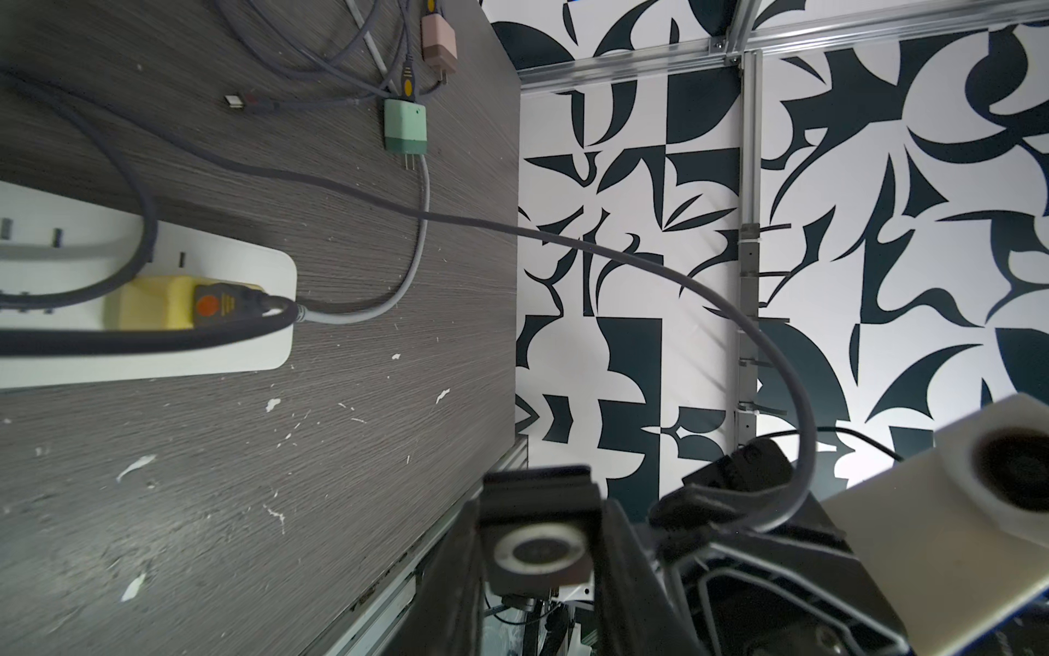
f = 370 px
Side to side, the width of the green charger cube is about 4.1 centimetres.
